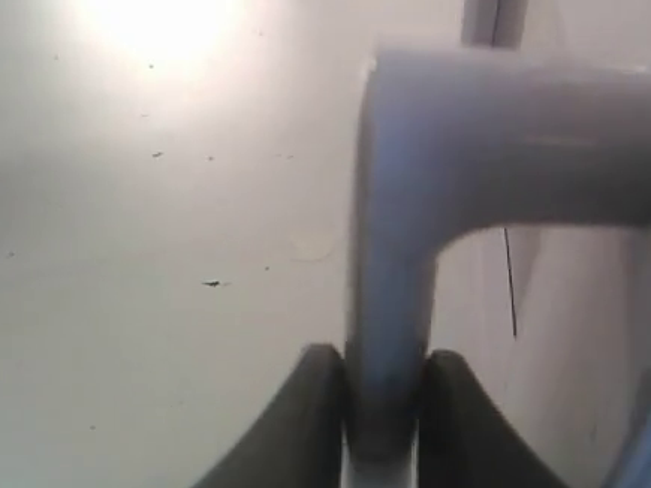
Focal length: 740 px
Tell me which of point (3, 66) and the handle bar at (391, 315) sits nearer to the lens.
The handle bar at (391, 315) is closest.

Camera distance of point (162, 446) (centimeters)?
It's roughly 31.2 centimeters from the lens.

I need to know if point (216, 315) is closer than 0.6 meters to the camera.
Yes

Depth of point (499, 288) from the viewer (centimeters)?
36.6 centimeters, roughly.

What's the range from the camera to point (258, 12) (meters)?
About 0.574 meters from the camera.

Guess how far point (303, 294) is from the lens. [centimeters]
Close to 36.8 centimeters.

